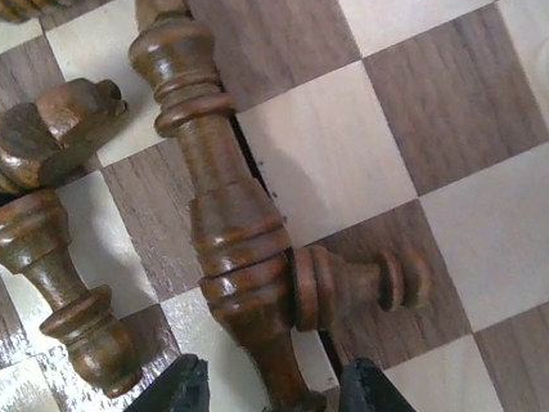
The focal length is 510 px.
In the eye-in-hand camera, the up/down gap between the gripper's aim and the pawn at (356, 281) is 0.018 meters up.
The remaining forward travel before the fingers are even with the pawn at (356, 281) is 0.006 meters.
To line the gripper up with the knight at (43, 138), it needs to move 0.044 meters to the left.
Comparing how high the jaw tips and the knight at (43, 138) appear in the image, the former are lower.
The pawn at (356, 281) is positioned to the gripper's right.
